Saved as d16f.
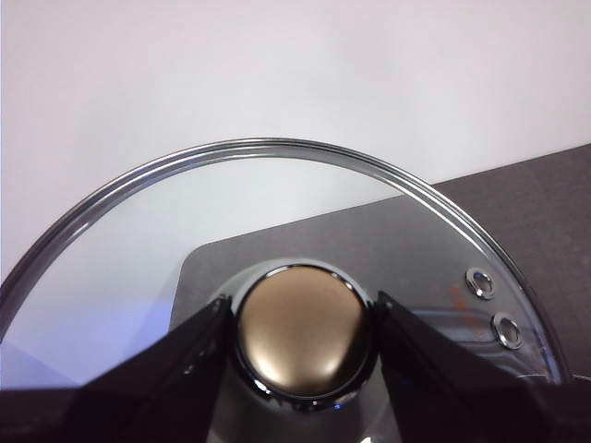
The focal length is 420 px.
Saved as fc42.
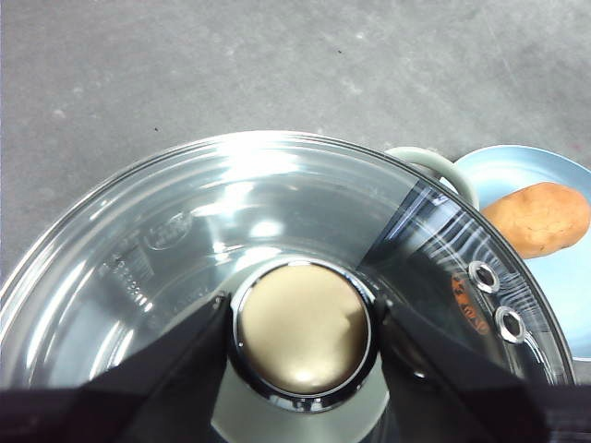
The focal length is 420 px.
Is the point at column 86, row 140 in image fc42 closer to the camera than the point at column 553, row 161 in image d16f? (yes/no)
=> Yes.
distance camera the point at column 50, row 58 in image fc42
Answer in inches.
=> 15.9 inches.
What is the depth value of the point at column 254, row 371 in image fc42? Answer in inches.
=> 4.4 inches.
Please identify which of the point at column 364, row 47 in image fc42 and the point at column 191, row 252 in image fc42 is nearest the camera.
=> The point at column 191, row 252 in image fc42.
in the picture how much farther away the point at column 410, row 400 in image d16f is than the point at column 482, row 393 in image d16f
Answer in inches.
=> 1.1 inches.
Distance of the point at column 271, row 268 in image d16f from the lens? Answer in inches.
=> 4.9 inches.
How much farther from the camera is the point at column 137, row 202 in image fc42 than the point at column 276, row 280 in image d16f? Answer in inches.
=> 3.3 inches.
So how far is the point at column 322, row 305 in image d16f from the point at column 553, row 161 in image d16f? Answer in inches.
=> 31.7 inches.
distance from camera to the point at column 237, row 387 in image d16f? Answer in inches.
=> 4.9 inches.
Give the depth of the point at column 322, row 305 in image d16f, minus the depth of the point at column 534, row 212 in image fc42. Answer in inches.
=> -8.2 inches.
